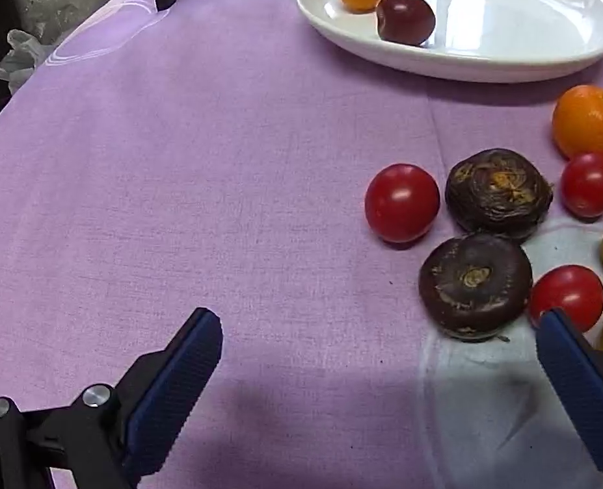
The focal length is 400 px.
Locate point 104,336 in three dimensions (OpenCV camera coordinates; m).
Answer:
(-0.092, 0.044, 0.166)

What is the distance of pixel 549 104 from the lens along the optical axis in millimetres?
195

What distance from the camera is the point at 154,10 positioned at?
394 millimetres

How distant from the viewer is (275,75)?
25.2 cm

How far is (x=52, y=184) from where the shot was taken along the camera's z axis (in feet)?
0.762

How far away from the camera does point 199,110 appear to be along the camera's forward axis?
244mm

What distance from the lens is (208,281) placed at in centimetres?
17.3

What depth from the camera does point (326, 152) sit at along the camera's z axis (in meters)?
0.203

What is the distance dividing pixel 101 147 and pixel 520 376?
0.270m

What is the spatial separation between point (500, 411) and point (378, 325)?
0.186 feet

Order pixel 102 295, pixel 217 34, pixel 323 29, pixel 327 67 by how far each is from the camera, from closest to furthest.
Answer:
pixel 102 295
pixel 323 29
pixel 327 67
pixel 217 34

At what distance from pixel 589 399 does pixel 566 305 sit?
55mm

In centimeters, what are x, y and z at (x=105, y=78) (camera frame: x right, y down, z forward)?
(-17.7, -13.5, 29.7)

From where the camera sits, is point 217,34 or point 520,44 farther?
point 217,34

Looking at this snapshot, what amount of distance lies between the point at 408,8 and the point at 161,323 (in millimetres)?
218

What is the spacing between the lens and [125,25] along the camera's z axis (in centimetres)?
36.6

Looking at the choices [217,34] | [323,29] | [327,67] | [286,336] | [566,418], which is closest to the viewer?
[566,418]

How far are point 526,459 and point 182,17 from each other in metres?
0.431

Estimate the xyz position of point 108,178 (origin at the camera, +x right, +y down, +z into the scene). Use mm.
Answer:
(-120, -36, 224)

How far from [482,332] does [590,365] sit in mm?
52

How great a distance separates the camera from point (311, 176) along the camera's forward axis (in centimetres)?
19.6

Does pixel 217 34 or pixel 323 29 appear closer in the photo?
pixel 323 29

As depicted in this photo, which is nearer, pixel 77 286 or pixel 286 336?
pixel 286 336
